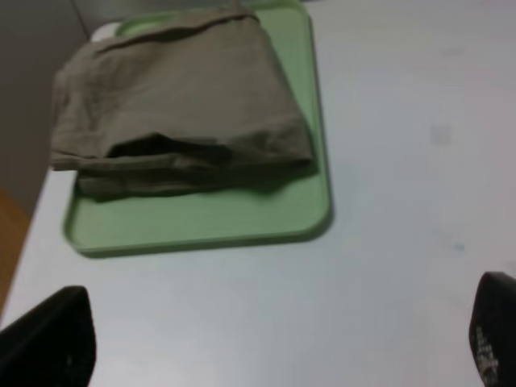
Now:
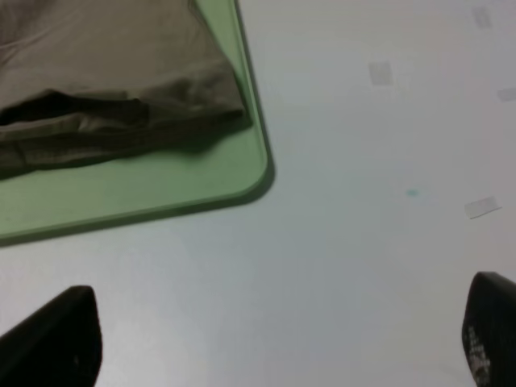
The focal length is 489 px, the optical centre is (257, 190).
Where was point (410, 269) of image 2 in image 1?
[453, 316]
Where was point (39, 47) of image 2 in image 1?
[146, 94]
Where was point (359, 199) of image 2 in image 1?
[411, 247]
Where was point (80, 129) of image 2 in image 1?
[174, 166]
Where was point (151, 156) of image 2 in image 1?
[229, 193]
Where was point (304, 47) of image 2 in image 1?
[371, 107]
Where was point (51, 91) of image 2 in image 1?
[156, 134]
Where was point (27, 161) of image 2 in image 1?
[127, 188]
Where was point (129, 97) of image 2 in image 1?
[217, 143]
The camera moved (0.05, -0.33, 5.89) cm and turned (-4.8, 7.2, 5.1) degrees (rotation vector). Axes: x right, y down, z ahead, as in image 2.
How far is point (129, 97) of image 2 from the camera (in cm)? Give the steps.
In image 1: (217, 143)
Lens distortion: small
With the camera's turn undone = (217, 143) rotated by (4.8, -7.2, -5.1) degrees = (147, 107)
Disparity in x = 147 − 129 = 18 px
Pixels from centre = 147 − 257 = -110 px
Depth = (focal length × move right − pixels from centre × move ahead) ÷ disparity = (489 × 0.05 − (-110) × 5.89) ÷ 18 = (24.45 − (-647.9)) ÷ 18 = 672.35 ÷ 18 = 37.4 cm
